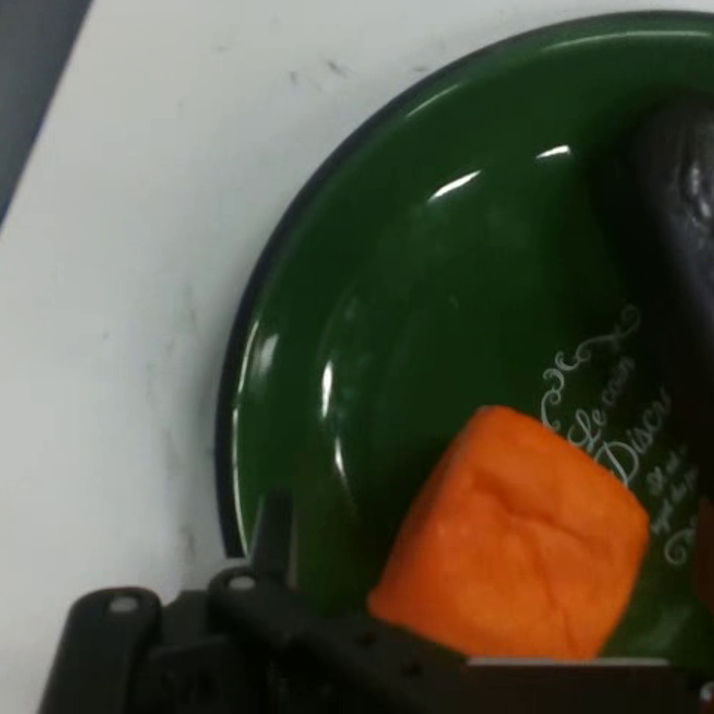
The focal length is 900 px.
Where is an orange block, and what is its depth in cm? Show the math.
Pixel: (521, 549)
Edge pixels: (416, 500), (628, 599)
Size in pixels = √((628 − 416)² + (599 − 500)²) = 234 px
Real size ≈ 5.4 cm
Distance from the camera = focal length × real size / size in pixels = 900 × 5.4 / 234 = 20.8 cm
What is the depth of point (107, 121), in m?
0.266
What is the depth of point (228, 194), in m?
0.260
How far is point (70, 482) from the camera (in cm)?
25.0
